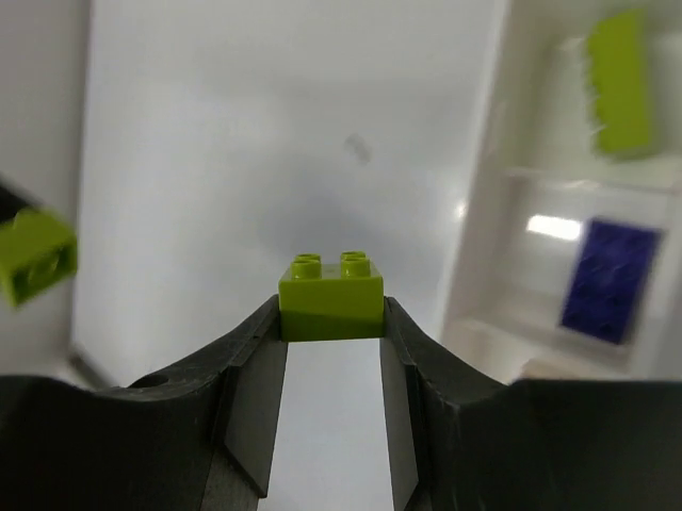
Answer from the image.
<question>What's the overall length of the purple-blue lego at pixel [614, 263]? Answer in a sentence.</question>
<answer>At full length, the purple-blue lego at pixel [614, 263] measures close to 6.1 cm.</answer>
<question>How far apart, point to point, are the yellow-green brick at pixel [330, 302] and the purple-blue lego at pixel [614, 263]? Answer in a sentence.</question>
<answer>A straight line from the yellow-green brick at pixel [330, 302] to the purple-blue lego at pixel [614, 263] would be 16.8 cm long.</answer>
